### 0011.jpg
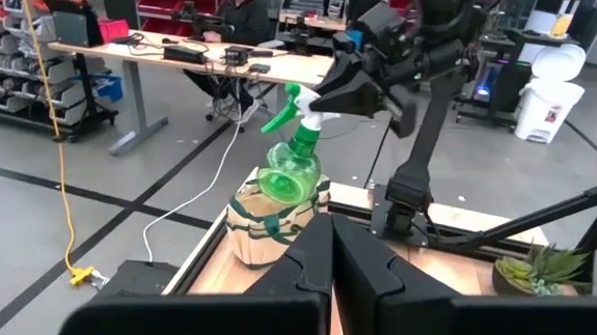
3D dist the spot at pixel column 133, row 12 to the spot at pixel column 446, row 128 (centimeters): 342
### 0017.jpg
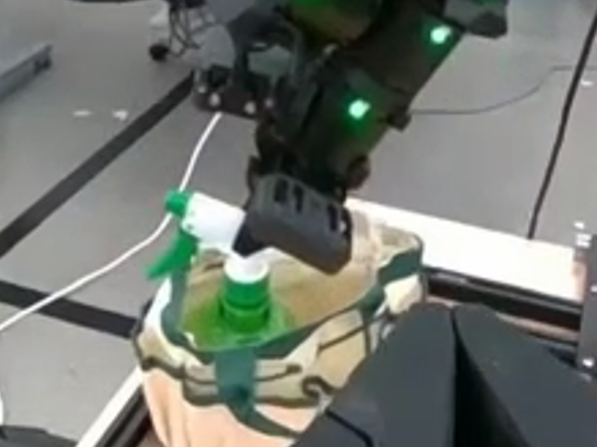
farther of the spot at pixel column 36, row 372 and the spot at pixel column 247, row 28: spot at pixel column 36, row 372
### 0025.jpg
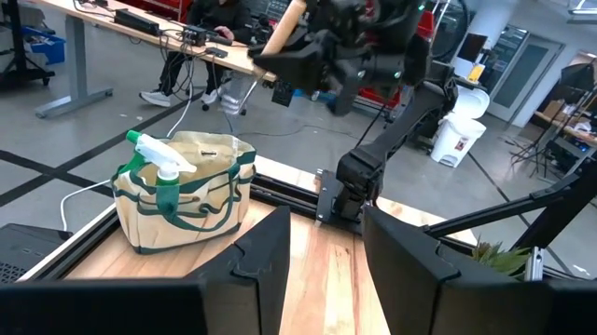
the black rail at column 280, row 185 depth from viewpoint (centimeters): 67
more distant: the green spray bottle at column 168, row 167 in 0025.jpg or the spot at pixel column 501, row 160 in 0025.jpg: spot at pixel column 501, row 160 in 0025.jpg
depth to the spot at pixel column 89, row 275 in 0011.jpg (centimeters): 158
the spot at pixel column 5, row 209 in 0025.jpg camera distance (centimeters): 141
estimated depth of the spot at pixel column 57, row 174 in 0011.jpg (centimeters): 231
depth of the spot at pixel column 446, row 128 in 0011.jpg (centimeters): 365
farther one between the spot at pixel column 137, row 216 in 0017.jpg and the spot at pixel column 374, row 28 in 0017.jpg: spot at pixel column 137, row 216 in 0017.jpg
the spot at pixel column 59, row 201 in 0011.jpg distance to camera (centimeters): 206
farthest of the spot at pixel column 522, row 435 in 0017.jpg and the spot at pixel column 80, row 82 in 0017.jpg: spot at pixel column 80, row 82 in 0017.jpg
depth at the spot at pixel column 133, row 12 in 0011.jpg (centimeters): 329
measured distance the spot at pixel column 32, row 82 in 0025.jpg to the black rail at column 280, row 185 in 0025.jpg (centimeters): 298
